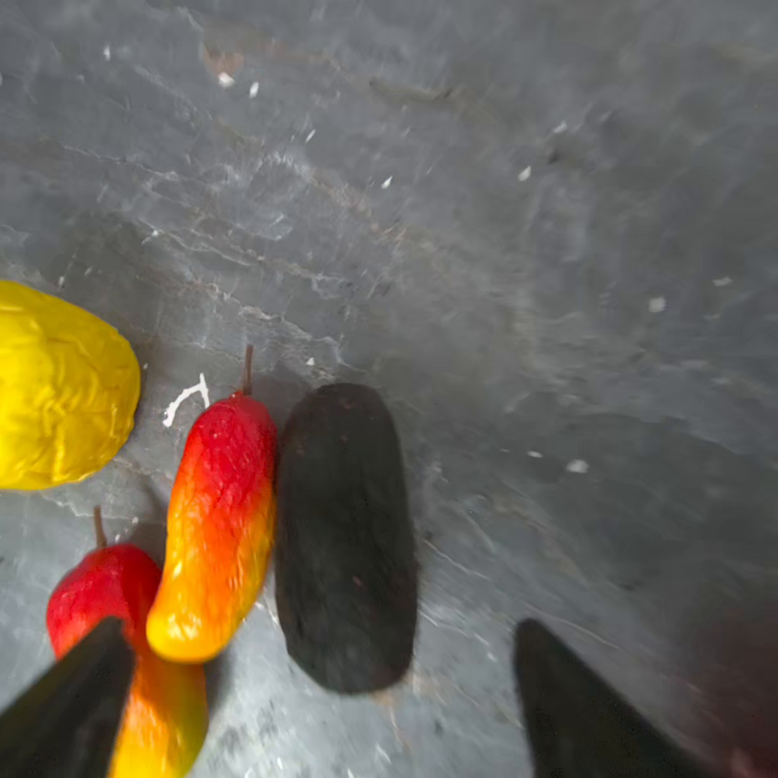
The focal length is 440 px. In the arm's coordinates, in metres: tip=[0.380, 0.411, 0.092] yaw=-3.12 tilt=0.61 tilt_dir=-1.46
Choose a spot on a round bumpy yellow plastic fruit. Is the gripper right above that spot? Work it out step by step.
Round bumpy yellow plastic fruit: pixel (9, 393)
Where the gripper would land: (333, 579)
Offset right in the image ≈ -0.092 m
Offset up in the image ≈ 0.053 m
Image right, in the arm's axes = (cos(yaw), sin(yaw)) = (cos(-3.12), sin(-3.12)) = (-1.000, -0.022)
Image up, in the arm's axes = (-sin(yaw), cos(yaw)) = (0.022, -1.000)
Move = offset right * image right + offset up * image up = -0.092 * (-1.000, -0.022) + 0.053 * (0.022, -1.000) = (0.093, -0.051) m
New position = tip + move = (0.380, 0.411) + (0.093, -0.051) = (0.473, 0.360) m
Distance to move = sqrt(0.093^2 + (-0.051)^2) = 0.106 m
Lined up (within 0.02 m)? 0.106 >= 0.02, so no
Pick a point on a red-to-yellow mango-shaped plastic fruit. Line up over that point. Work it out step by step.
Red-to-yellow mango-shaped plastic fruit: pixel (221, 511)
Where the gripper would land: (333, 579)
Offset right in the image ≈ -0.037 m
Offset up in the image ≈ 0.019 m
Image right, in the arm's axes = (cos(yaw), sin(yaw)) = (cos(-3.12), sin(-3.12)) = (-1.000, -0.022)
Image up, in the arm's axes = (-sin(yaw), cos(yaw)) = (0.022, -1.000)
Move = offset right * image right + offset up * image up = -0.037 * (-1.000, -0.022) + 0.019 * (0.022, -1.000) = (0.037, -0.018) m
New position = tip + move = (0.380, 0.411) + (0.037, -0.018) = (0.417, 0.393) m
Distance to move = sqrt(0.037^2 + (-0.018)^2) = 0.041 m
Lined up already (within 0.02 m)? 0.041 >= 0.02, so no
